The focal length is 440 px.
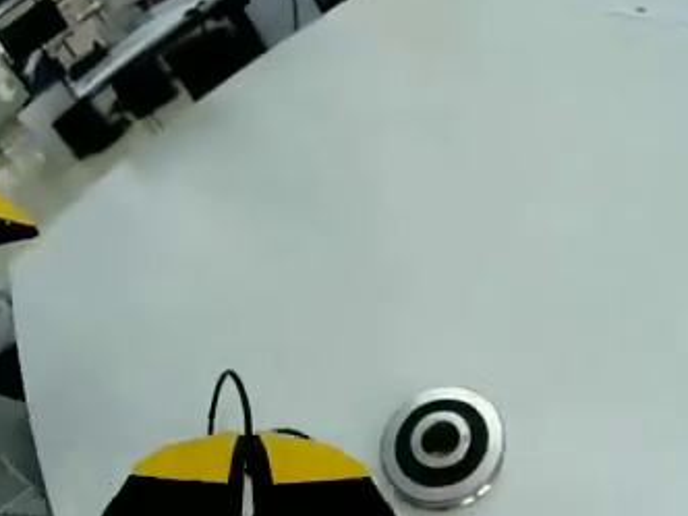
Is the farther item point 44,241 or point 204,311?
point 44,241

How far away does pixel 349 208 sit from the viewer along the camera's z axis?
0.863 feet

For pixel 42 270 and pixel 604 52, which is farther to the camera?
pixel 42 270

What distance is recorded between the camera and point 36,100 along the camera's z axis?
241.5 centimetres

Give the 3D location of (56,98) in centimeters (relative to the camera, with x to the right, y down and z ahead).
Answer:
(-203.5, -114.6, 250.3)

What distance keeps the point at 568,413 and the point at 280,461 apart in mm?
110

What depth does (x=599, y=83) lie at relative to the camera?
0.838 feet

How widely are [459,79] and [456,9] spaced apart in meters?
0.184

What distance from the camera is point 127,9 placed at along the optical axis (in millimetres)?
3313

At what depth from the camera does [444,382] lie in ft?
0.551

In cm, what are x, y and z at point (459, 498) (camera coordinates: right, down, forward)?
(3.9, 7.5, 12.0)

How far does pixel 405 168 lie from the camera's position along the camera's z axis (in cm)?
27.1

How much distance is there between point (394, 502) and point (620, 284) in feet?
0.412

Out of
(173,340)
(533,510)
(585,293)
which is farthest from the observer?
(173,340)

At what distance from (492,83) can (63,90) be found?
3.231 meters

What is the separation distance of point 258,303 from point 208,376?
0.158 feet

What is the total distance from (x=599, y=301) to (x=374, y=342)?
0.102 m

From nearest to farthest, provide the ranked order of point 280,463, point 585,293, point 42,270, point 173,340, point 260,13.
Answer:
1. point 280,463
2. point 585,293
3. point 173,340
4. point 42,270
5. point 260,13

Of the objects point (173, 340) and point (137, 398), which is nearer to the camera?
point (137, 398)

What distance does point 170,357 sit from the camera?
225 mm

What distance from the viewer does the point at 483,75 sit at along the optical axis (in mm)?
315

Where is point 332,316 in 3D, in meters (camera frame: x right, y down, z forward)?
(-0.005, 0.028, 0.211)

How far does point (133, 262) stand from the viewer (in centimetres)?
30.9
